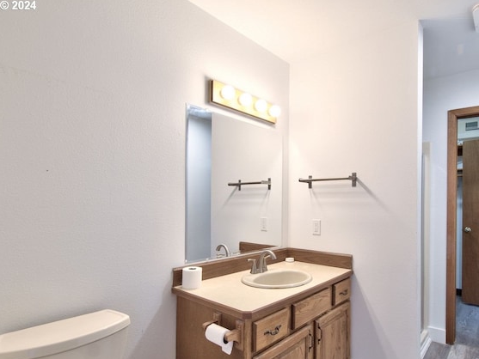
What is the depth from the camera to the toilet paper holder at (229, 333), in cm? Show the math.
Opposite edges: (201, 326), (244, 326)
True span across the view ≈ 18.4 cm
Span in pixels = 244 − 201 = 43 px
Focal length ≈ 300 px
Depth = focal length × true span ÷ span in pixels = 300 × 18.4 ÷ 43 = 128.4 cm
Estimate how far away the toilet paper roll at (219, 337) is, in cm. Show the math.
Opposite edges: (206, 327), (232, 348)
True span across the view ≈ 14.4 cm
Span in pixels = √((232 − 206)² + (348 − 327)²) = 33 px
Depth = focal length × true span ÷ span in pixels = 300 × 14.4 ÷ 33 = 130.9 cm
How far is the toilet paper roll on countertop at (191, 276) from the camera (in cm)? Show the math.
Opposite edges: (191, 266), (191, 290)
True span across the view ≈ 12.8 cm
Span in pixels = 290 − 266 = 24 px
Depth = focal length × true span ÷ span in pixels = 300 × 12.8 ÷ 24 = 160.0 cm
